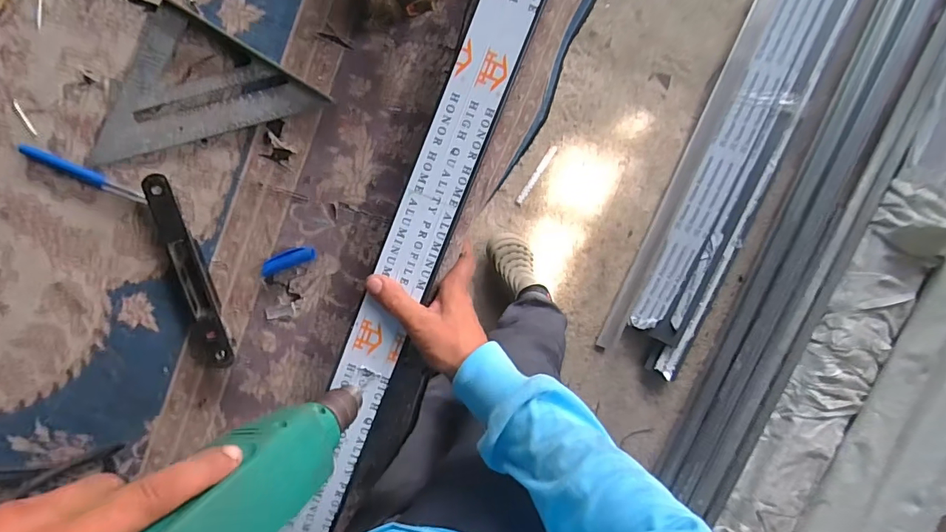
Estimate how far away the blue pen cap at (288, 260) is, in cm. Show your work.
Endpoints: (261, 271), (316, 250)
Real size: about 5.8 cm
Size in the image = sqrt((316 - 261)^2 + (271 - 250)^2) = 59 px
Focal length: about 460 px
Distance = focal length * real size / size in the image = 460 * 5.8 / 59 = 45.2 cm
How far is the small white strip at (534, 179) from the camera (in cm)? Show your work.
Endpoints: (556, 145), (516, 205)
Real size: about 18.7 cm
Size in the image = sqrt((556 - 516)^2 + (205 - 145)^2) = 72 px
Distance = focal length * real size / size in the image = 460 * 18.7 / 72 = 119.5 cm
